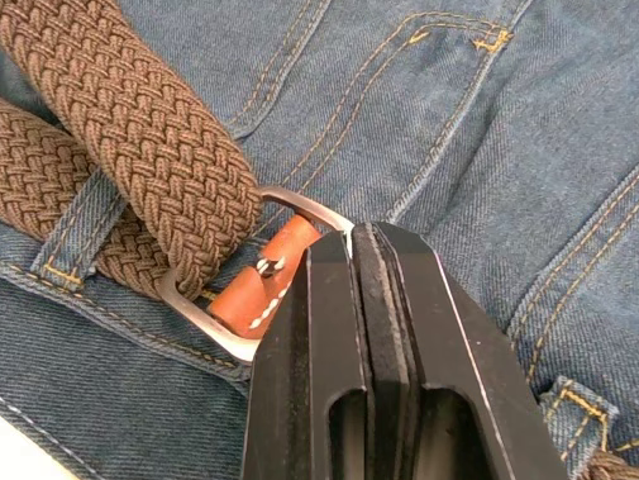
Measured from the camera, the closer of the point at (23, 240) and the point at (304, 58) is the point at (23, 240).
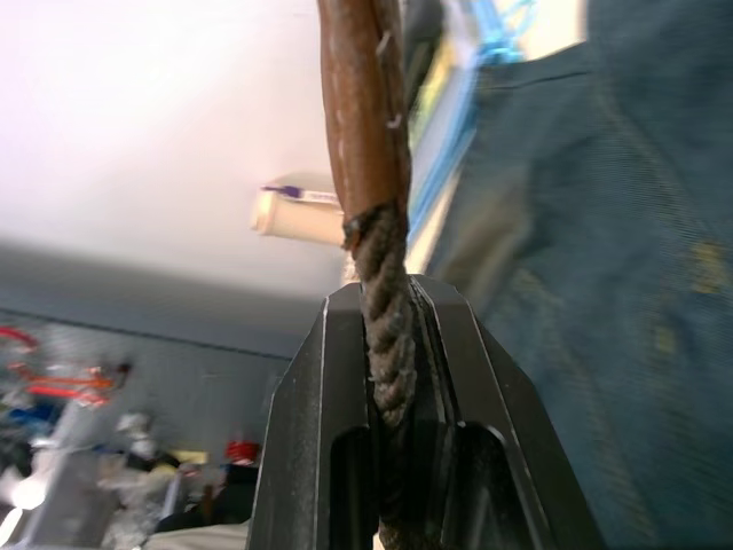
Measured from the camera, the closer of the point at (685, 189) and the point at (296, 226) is the point at (685, 189).
